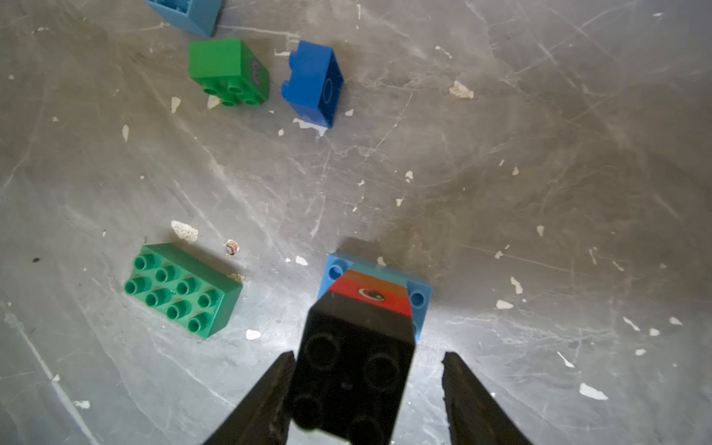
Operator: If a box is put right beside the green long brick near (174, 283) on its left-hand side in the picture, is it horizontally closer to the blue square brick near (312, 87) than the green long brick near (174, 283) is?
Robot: no
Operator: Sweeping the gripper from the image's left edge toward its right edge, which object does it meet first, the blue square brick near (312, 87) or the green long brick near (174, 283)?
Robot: the green long brick
